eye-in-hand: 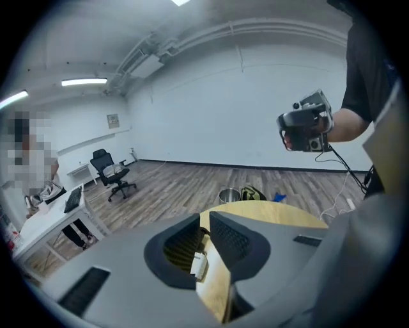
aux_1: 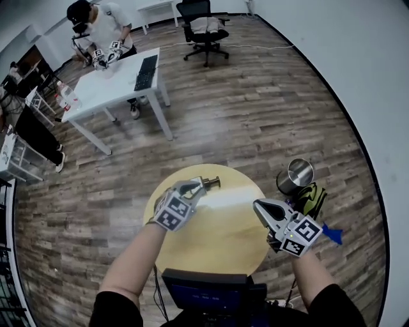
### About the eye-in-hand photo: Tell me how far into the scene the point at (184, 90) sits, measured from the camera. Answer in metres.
Approximately 2.14 m.

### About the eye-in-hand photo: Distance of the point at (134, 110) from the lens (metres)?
The camera is 3.17 m from the point at (134, 110).

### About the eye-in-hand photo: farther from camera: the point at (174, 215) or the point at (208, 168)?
Looks like the point at (208, 168).

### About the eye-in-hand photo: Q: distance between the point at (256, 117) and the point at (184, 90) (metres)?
Close to 1.88 m.

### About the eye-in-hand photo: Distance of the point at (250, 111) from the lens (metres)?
That's 1.78 m.

